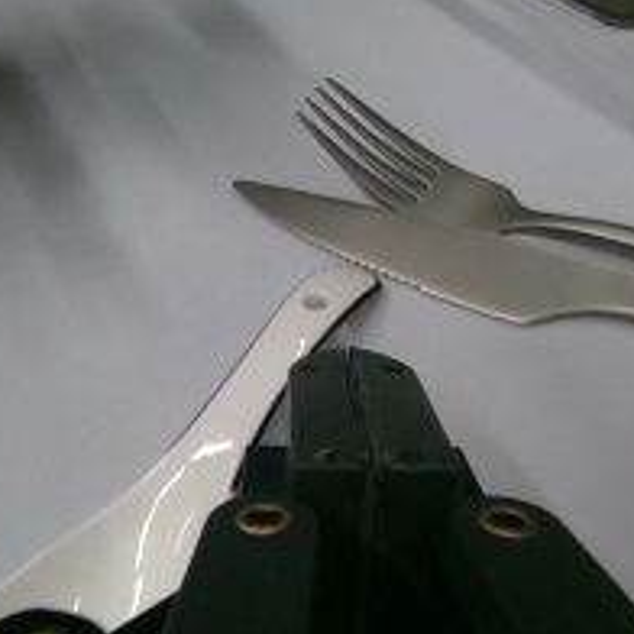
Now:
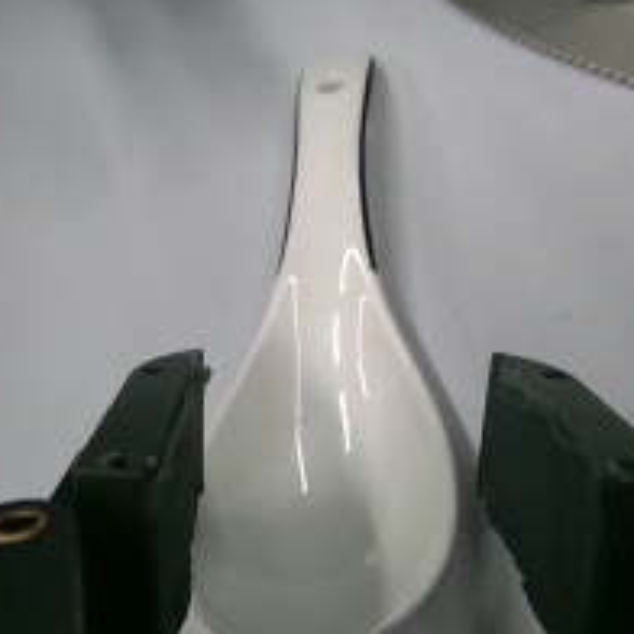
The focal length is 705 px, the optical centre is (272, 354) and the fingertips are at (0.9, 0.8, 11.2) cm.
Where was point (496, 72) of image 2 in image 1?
[284, 264]
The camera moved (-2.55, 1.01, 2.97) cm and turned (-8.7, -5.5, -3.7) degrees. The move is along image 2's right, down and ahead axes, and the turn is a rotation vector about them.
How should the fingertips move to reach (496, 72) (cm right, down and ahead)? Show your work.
Same point in image 1: (284, 264)
Lens distortion: small
Corrected for the turn = (284, 264) rotated by (8.7, 5.5, 3.7) degrees = (363, 154)
Shift in x = 363 - 496 = -133 px
Pixels from centre = 363 - 272 = 91 px
Depth = (focal length * move right - pixels from centre * move ahead) / shift = (705 * (-2.55) - 91 * 2.97) / (-133) = (-1797.75 - 270.27) / (-133) = -2068.02 / (-133) = 15.5 cm
Right of the camera = (x - centre x) * depth / focal length = (496 - 272) * 15.5 / 705 = 4.9 cm
Down from the camera = (y - centre y) * depth / focal length = (72 - 354) * 15.5 / 705 = -6.2 cm
Offset = (right, down, depth) - fingertips = (4.9, -6.2, 15.5) - (0.9, 0.8, 11.2) = (4.0, -7.0, 4.3) cm
Would the fingertips close on that exact spot? no
